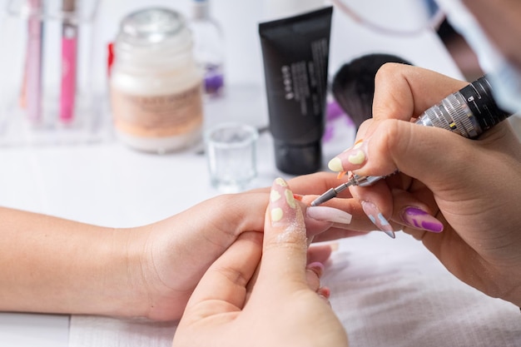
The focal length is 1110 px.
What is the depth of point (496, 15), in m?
0.539
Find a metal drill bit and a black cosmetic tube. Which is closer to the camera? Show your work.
Metal drill bit: pixel (344, 186), depth ≈ 75.3 cm
Black cosmetic tube: pixel (297, 86), depth ≈ 92.9 cm
Comparison: 75.3 < 92.9
Answer: metal drill bit
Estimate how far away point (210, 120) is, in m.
1.066
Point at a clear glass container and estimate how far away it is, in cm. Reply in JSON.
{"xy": [156, 82], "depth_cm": 97.0}
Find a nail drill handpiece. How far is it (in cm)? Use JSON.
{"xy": [446, 116], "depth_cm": 72.3}
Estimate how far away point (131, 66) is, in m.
0.974
